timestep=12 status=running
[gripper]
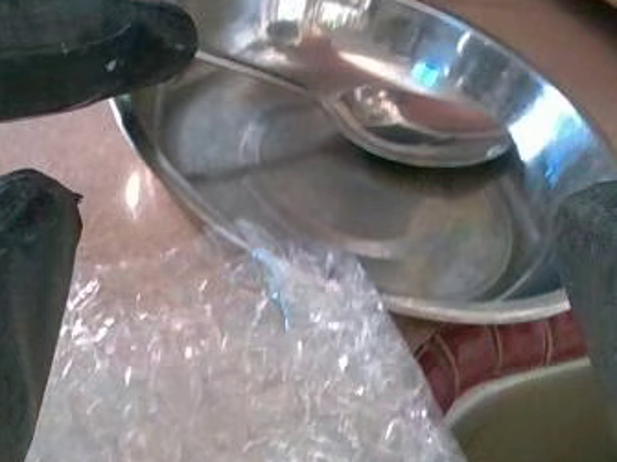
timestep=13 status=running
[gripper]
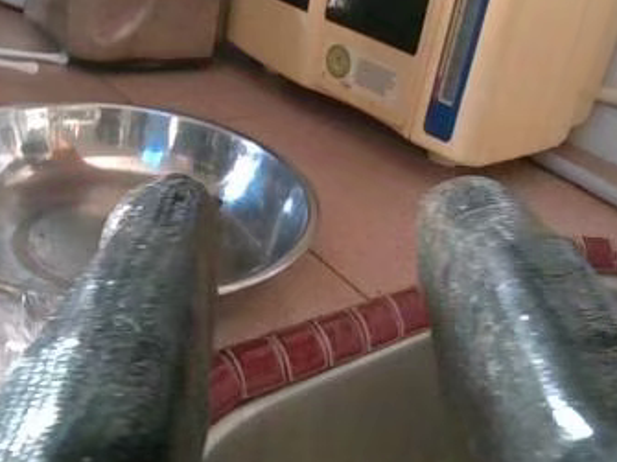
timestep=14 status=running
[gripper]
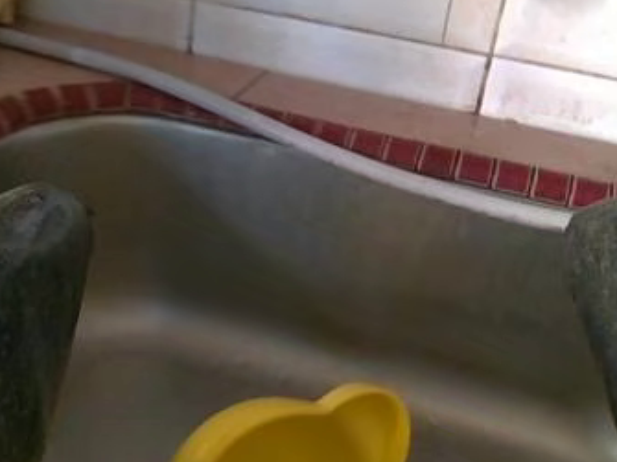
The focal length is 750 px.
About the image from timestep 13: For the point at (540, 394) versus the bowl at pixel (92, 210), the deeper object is the bowl at pixel (92, 210).
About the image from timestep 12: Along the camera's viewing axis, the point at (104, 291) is 15 cm out.
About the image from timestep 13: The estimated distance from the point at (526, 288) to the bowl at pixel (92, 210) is 26 cm.
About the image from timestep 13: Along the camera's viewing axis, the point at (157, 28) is 45 cm out.
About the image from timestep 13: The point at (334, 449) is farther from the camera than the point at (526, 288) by 22 cm.
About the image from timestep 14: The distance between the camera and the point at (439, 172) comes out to 38 cm.
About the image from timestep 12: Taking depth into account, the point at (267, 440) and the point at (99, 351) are 4 cm apart.
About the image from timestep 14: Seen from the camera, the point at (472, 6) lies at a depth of 42 cm.
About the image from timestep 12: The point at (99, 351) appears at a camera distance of 14 cm.
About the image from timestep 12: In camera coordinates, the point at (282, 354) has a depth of 14 cm.
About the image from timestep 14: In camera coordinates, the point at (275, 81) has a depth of 45 cm.
